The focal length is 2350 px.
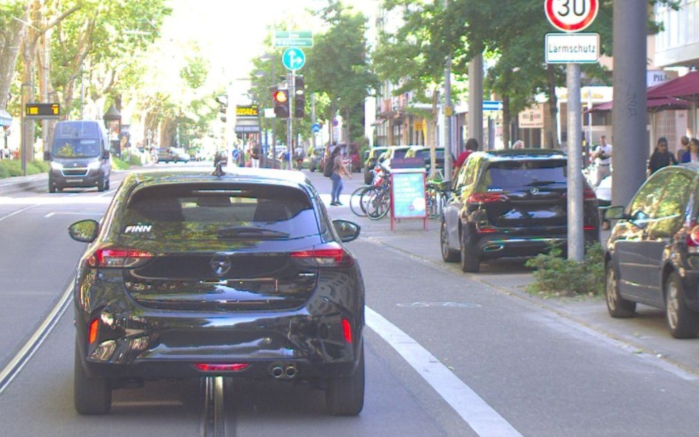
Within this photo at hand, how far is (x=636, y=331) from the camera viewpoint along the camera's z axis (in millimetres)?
20586

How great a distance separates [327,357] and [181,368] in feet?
2.63

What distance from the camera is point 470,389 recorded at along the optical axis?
15.6m

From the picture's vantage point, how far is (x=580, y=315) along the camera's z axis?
2290cm

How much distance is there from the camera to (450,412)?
14144 mm

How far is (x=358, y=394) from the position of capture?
1320 cm

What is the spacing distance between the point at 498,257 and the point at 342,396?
16938 millimetres

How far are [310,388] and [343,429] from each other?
39cm

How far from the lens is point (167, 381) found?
12893 millimetres

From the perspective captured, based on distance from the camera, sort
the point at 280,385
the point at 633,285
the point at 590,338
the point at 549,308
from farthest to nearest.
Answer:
the point at 549,308
the point at 633,285
the point at 590,338
the point at 280,385

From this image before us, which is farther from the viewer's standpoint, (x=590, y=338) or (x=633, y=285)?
(x=633, y=285)

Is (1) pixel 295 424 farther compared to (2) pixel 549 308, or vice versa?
(2) pixel 549 308

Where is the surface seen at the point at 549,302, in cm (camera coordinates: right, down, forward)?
(211, 88, 2490)

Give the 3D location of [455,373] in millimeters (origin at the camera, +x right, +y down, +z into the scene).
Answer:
(756, 1097, 16775)

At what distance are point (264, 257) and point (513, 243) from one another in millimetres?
17102

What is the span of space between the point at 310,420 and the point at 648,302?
9074mm

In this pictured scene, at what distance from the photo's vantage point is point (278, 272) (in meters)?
12.8

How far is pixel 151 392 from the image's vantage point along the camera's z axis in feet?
43.4

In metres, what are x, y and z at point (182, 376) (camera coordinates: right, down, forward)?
(-0.91, 0.86, 12.85)

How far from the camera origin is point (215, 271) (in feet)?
42.3

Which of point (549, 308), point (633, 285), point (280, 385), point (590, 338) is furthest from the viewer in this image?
point (549, 308)

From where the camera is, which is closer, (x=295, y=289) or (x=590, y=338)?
(x=295, y=289)

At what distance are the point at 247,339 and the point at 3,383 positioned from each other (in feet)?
10.9
